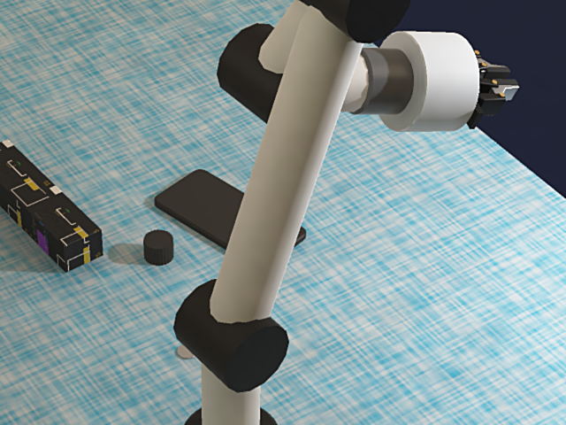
How far into the scene is the cap seen at 158,247, counting from the camera in metres?

1.69 meters

How far into the scene is the box seen at 46,212, counting from the camera in metres?

1.70 meters

How far into the scene is the spot at 227,384, counting from the camera in metres?

1.38 meters

